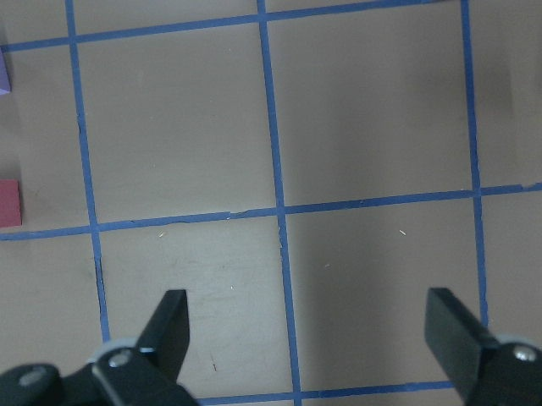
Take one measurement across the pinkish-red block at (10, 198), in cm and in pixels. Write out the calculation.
True span ≈ 5.9 cm
Edges: (10, 179), (10, 226)
Span in the image = 226 - 179 = 47 px
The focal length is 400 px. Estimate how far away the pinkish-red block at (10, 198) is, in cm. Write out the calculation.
Distance = focal length * true span / span in the image = 400 * 5.9 / 47 = 50.2 cm
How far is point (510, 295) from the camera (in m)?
0.49
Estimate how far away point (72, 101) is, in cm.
50.0
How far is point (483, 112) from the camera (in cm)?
47.9
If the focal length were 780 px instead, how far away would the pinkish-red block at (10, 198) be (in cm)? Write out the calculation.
Distance = focal length * true span / span in the image = 780 * 5.9 / 47 = 97.9 cm
